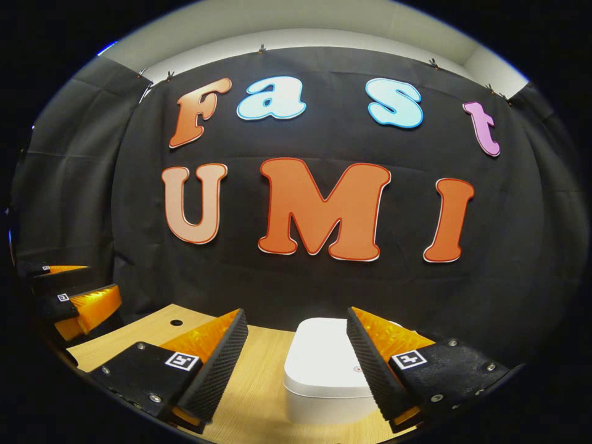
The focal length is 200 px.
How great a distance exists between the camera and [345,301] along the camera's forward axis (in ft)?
1.766

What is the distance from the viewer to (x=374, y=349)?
7.8 cm

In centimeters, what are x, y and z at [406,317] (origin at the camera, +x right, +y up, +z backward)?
(38.6, -37.3, -52.8)

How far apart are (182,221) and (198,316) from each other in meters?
0.418

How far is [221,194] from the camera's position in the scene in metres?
0.518

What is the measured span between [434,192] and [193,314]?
3.113 feet

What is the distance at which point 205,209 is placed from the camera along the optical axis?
1.753 ft

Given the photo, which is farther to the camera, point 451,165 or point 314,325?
point 451,165

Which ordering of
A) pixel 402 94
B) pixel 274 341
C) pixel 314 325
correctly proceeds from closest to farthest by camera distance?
pixel 314 325 < pixel 402 94 < pixel 274 341

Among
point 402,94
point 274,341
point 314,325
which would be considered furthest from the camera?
point 274,341

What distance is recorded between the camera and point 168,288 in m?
0.626

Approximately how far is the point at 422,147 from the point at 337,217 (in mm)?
340

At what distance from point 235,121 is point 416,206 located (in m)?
0.573

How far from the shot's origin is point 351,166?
0.462m

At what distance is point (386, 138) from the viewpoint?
442 millimetres

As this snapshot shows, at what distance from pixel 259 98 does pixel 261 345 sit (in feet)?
2.825

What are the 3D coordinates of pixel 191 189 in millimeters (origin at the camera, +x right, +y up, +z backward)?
(-317, 114, -534)

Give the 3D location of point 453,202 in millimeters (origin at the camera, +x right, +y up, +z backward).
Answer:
(462, 69, -439)

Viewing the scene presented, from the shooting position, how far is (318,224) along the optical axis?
496mm

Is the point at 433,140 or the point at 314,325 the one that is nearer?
the point at 314,325

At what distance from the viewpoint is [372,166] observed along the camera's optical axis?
17.94 inches

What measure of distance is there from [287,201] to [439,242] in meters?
0.465

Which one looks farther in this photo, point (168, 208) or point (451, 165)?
point (168, 208)
